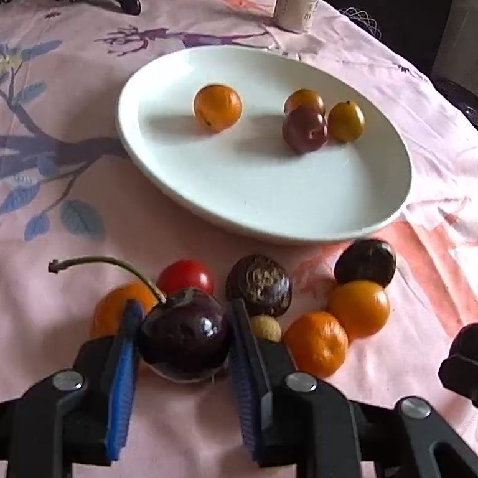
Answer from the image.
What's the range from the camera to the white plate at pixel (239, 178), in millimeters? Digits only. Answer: 288
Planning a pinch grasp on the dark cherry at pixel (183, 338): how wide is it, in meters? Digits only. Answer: 0.027
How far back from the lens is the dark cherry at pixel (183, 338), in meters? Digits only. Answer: 0.103
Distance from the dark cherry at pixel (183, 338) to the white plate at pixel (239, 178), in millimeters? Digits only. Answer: 200
